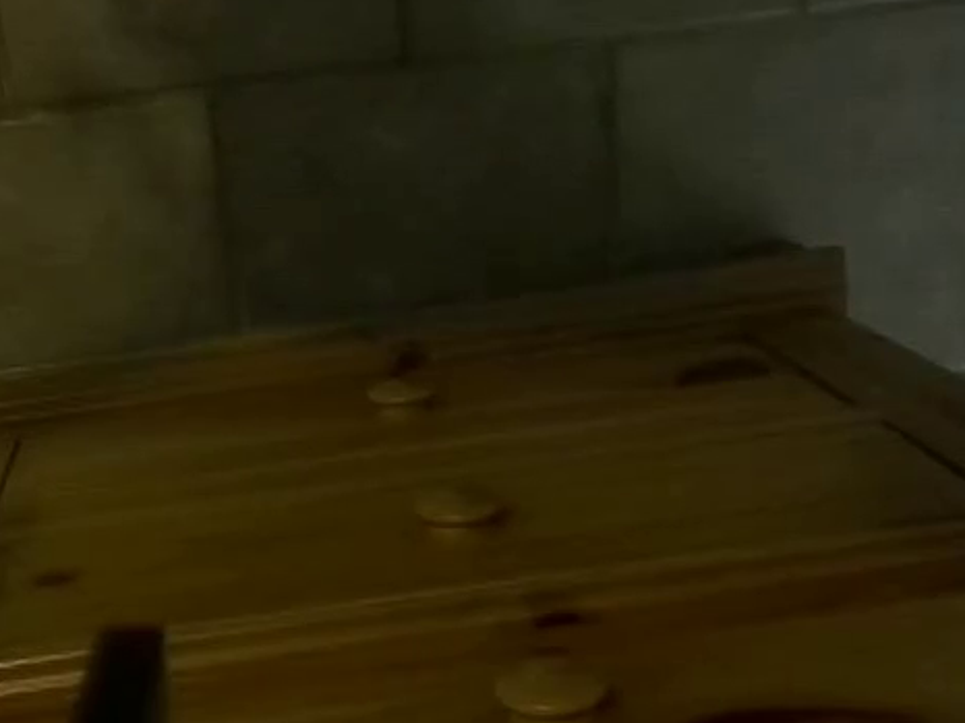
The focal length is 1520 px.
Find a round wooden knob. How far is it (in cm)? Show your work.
Location: (549, 690)
Edge pixels: (495, 687), (609, 687)
Span in pixels = 609 - 495 = 114 px
True span ≈ 4.5 cm
Depth = focal length · true span / span in pixels = 1520 · 4.5 / 114 = 60.0 cm
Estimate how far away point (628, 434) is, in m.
0.91
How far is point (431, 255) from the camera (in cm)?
122.3
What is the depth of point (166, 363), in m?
1.16
